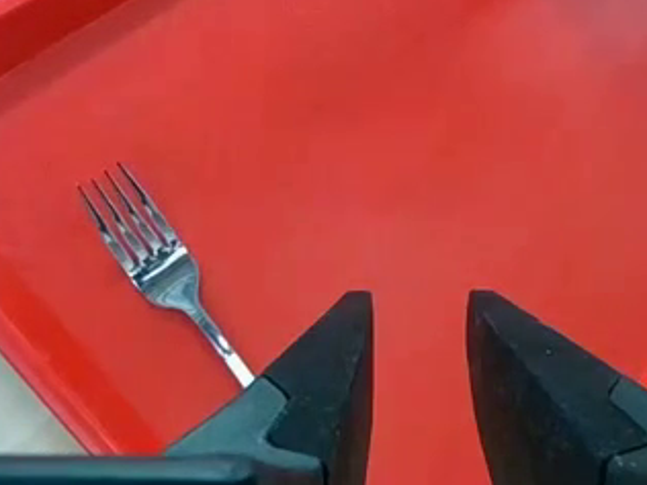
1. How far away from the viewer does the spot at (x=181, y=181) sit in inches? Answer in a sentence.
Looking through the camera, the spot at (x=181, y=181) is about 11.9 inches away.
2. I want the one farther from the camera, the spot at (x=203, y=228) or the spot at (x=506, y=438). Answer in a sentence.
Between the spot at (x=203, y=228) and the spot at (x=506, y=438), the greater distance from the camera belongs to the spot at (x=203, y=228).
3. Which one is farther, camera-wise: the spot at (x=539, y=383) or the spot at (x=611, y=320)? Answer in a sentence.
Of the pair the spot at (x=539, y=383) and the spot at (x=611, y=320), the one farther out is the spot at (x=611, y=320).
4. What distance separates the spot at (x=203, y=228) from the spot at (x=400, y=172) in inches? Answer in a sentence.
The real-world distance between the spot at (x=203, y=228) and the spot at (x=400, y=172) is approximately 4.0 inches.
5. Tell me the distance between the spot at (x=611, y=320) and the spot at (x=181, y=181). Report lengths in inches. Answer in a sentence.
A straight line from the spot at (x=611, y=320) to the spot at (x=181, y=181) would be 9.3 inches long.
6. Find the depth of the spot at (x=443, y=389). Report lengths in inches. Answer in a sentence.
The z-distance from the camera to the spot at (x=443, y=389) is 12.7 inches.
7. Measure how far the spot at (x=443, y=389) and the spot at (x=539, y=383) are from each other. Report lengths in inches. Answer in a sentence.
The actual distance between the spot at (x=443, y=389) and the spot at (x=539, y=383) is close to 10.1 inches.
